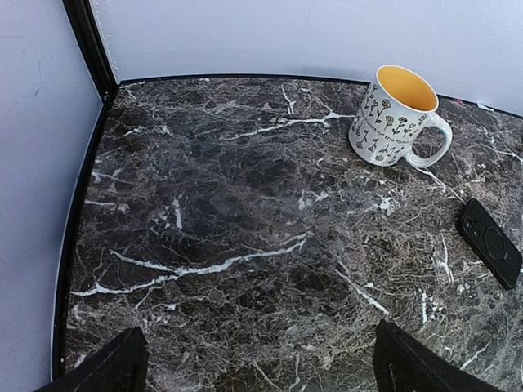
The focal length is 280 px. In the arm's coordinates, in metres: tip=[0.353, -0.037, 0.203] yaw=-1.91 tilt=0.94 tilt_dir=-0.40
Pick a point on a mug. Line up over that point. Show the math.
Mug: at (398, 106)
Where the gripper would land: (244, 343)
Gap right in the picture ≈ 0.164 m
Gap up in the picture ≈ 0.221 m
Picture right, in the arm's axes = (cos(yaw), sin(yaw)) = (cos(-1.91), sin(-1.91)) = (-0.333, -0.943)
Picture up, in the arm's axes = (-sin(yaw), cos(yaw)) = (0.943, -0.333)
Move = gap right · picture right + gap up · picture up = 0.164 · (-0.333, -0.943) + 0.221 · (0.943, -0.333) = (0.154, -0.228) m
New position = tip + move = (0.353, -0.037) + (0.154, -0.228) = (0.507, -0.265) m
Distance to move = √(0.154² + (-0.228)²) = 0.275 m
Lined up before the move (within 0.02 m)? 0.275 ≥ 0.02, so no
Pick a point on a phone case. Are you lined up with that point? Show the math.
Phone case: at (478, 229)
Where the gripper would land: (244, 343)
Gap right in the picture ≈ 0.341 m
Gap up in the picture ≈ 0.115 m
Picture right, in the arm's axes = (cos(yaw), sin(yaw)) = (cos(-1.91), sin(-1.91)) = (-0.333, -0.943)
Picture up, in the arm's axes = (-sin(yaw), cos(yaw)) = (0.943, -0.333)
Move = gap right · picture right + gap up · picture up = 0.341 · (-0.333, -0.943) + 0.115 · (0.943, -0.333) = (-0.005, -0.360) m
New position = tip + move = (0.353, -0.037) + (-0.005, -0.360) = (0.348, -0.397) m
Distance to move = √((-0.005)² + (-0.360)²) = 0.360 m
Lined up (within 0.02 m)? 0.360 ≥ 0.02, so no
